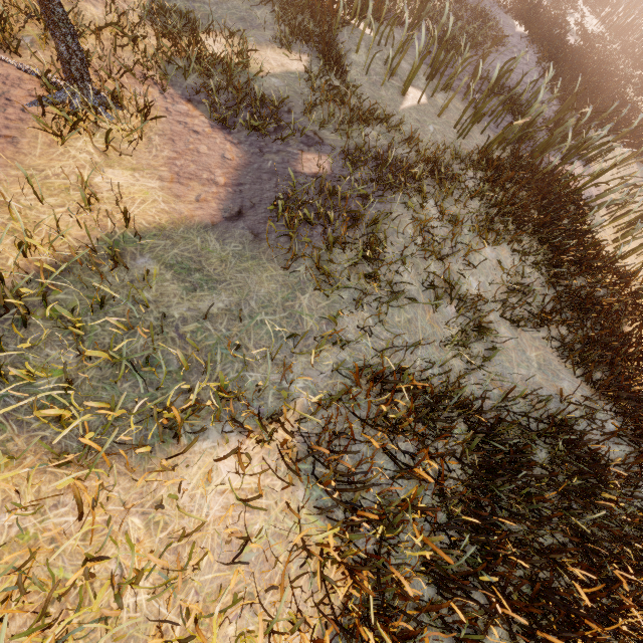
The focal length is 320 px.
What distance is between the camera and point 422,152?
595cm

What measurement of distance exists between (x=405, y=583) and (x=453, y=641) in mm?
1001

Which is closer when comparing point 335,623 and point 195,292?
point 335,623

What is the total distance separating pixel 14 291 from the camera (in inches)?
107

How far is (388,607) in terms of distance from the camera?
96.1 inches

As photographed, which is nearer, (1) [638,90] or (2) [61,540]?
(2) [61,540]

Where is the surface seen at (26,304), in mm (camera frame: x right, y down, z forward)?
(-2528, -142, 2756)

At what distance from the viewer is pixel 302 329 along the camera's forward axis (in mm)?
3492

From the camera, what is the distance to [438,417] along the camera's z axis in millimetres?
3666

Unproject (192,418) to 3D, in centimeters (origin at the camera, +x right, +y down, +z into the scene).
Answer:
(-106, 80, 265)

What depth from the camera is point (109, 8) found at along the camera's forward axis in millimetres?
5512

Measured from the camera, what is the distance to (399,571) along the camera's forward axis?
2613 mm

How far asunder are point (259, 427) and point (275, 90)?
5988mm

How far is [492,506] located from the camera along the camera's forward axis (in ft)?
10.9

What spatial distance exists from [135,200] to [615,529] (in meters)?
7.06

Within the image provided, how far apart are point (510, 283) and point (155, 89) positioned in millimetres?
6622

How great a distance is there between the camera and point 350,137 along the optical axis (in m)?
5.86

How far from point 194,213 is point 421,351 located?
3322 millimetres

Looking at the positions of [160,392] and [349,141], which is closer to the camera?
[160,392]

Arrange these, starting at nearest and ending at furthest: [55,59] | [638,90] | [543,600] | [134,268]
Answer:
[134,268] < [543,600] < [55,59] < [638,90]

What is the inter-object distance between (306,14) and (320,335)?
299 inches

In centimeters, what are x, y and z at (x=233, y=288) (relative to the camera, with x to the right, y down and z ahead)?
(-95, -35, 346)

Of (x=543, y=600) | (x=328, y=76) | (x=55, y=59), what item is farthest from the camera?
(x=328, y=76)
